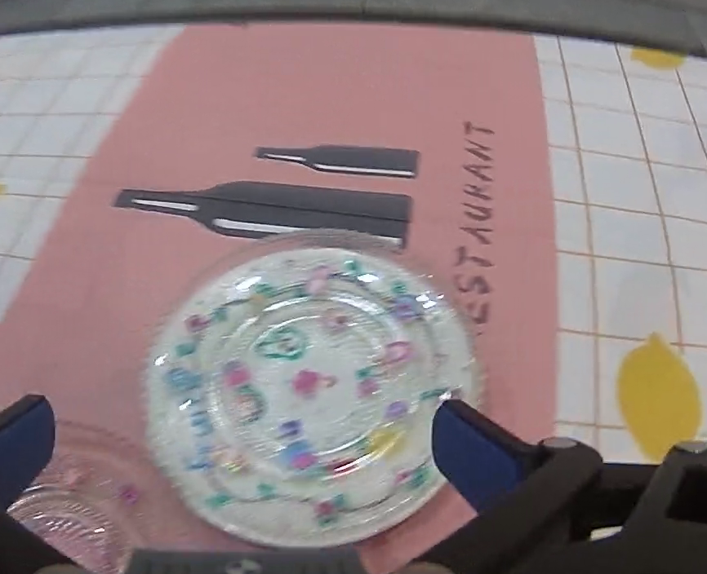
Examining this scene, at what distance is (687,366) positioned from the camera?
0.279m

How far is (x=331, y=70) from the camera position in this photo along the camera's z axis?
42.8 cm

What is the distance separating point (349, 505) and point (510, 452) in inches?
5.91

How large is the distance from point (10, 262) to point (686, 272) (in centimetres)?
40.0

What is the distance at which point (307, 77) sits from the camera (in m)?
0.424

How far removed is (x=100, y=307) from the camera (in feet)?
1.016

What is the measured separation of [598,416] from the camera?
0.269m

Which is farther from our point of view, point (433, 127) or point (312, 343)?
point (433, 127)

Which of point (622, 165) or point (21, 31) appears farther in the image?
point (21, 31)

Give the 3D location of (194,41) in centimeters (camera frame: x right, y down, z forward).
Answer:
(-12.6, -20.3, 46.4)

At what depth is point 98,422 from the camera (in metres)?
0.269

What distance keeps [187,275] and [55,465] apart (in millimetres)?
123

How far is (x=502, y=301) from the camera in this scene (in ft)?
1.005

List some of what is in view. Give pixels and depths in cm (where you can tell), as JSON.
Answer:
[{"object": "printed bottles", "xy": [280, 204], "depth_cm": 34.8}, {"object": "checked lemon tablecloth", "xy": [704, 216], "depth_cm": 33.6}, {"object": "floral glass plate", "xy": [313, 395]}]

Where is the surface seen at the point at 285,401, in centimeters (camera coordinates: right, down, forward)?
(-2.9, 5.1, 26.8)

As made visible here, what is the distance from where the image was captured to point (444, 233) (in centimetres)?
33.1

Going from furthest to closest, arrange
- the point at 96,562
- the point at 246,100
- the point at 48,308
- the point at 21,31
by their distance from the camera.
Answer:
the point at 21,31, the point at 246,100, the point at 48,308, the point at 96,562

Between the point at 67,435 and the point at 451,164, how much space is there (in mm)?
264
